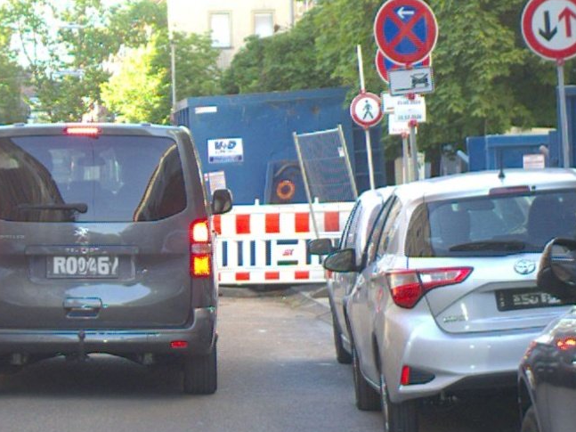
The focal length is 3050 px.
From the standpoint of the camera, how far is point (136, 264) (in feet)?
66.5

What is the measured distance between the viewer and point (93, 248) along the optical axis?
66.8ft

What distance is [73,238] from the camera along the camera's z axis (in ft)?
66.8

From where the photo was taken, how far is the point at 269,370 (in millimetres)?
23865

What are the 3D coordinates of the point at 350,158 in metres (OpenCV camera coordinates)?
(0.82, -0.76, 40.21)

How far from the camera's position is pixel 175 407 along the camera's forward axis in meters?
20.0

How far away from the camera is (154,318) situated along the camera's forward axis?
2036 cm

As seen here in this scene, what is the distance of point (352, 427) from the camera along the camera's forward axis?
19.0 metres

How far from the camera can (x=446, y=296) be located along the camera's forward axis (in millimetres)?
17182

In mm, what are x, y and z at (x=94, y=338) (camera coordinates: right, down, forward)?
(-1285, 811, 20283)

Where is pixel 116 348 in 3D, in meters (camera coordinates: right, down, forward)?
(-1.14, 0.88, 20.23)

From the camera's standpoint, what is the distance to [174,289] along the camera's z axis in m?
20.4
